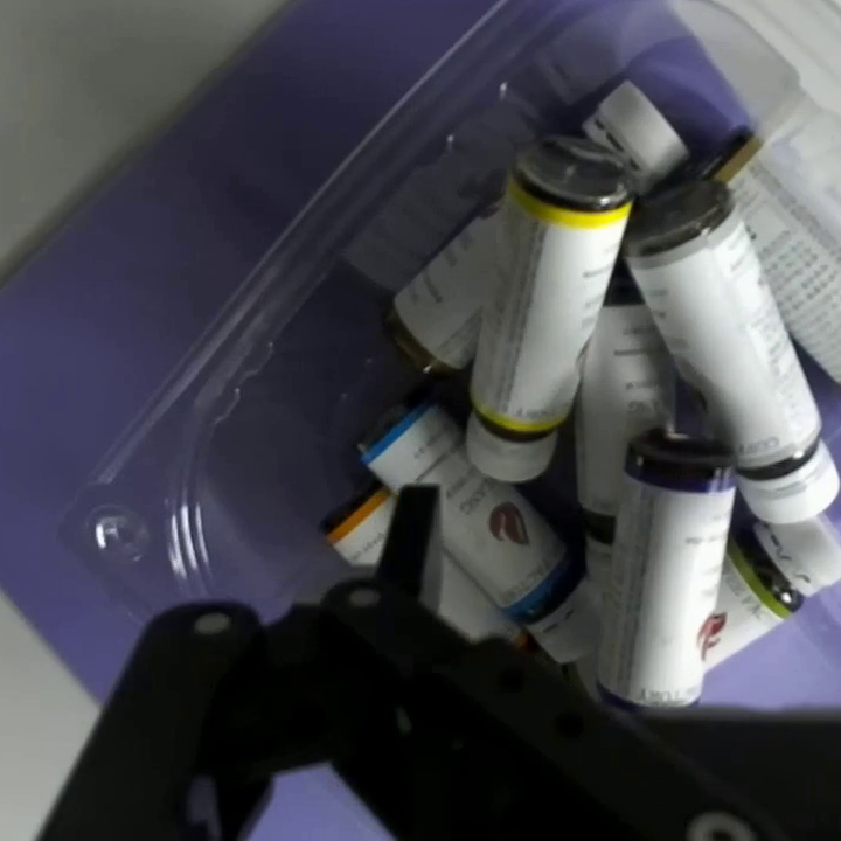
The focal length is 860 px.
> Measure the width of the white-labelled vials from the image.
~2.2 centimetres.
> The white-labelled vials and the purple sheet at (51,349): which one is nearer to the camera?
The white-labelled vials.
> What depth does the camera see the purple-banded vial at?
~17.9 centimetres.
